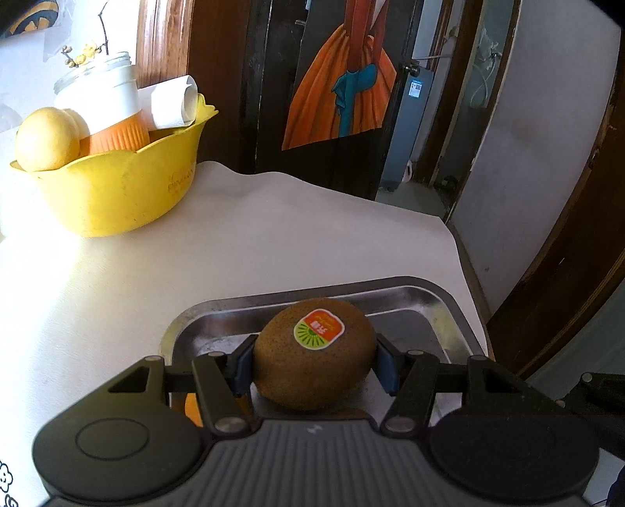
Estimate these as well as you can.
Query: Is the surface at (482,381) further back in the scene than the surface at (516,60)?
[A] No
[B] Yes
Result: A
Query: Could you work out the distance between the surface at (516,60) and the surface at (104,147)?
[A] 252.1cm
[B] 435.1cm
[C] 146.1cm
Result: C
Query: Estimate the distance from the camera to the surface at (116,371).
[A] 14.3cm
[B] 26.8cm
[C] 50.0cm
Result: A
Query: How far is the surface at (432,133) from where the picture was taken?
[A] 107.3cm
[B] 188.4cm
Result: B
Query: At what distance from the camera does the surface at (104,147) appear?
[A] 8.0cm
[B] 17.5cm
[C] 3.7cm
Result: B
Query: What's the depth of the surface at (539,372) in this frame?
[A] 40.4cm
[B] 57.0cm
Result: B
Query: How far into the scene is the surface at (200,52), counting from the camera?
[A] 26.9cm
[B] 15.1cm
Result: A
